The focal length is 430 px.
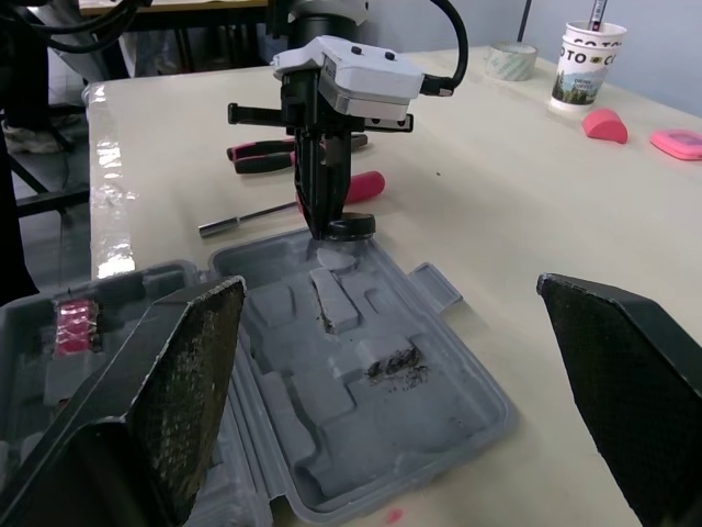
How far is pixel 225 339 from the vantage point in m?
0.088

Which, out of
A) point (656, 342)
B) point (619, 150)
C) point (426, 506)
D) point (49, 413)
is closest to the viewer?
point (656, 342)

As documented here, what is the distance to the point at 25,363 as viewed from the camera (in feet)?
0.837

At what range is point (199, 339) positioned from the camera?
2.91 inches

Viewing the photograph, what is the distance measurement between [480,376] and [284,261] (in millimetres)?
161

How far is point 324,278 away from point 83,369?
151mm

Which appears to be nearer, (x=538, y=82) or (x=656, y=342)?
(x=656, y=342)

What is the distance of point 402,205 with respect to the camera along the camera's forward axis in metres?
0.388

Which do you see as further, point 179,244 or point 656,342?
point 179,244

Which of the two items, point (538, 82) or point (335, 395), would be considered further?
point (538, 82)

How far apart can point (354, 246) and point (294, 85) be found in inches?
4.83

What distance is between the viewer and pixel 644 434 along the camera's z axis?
66 millimetres

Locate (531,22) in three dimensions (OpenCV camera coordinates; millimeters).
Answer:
(360, -470, 841)

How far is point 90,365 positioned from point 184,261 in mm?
91

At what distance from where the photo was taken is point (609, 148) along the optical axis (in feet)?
1.627

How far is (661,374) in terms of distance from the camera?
2.46 inches

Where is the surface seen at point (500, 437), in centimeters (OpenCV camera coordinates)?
(7.9, 9.0, 22.1)

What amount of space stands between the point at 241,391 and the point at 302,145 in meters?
0.153

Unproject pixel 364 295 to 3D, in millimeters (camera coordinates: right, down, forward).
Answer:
(11, 23, 294)

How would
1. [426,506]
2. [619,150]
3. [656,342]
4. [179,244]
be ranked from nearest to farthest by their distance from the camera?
[656,342] < [426,506] < [179,244] < [619,150]

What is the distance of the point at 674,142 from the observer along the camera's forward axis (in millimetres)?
480

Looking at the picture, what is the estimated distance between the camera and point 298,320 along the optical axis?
0.280 metres

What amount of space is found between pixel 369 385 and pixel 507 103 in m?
0.507
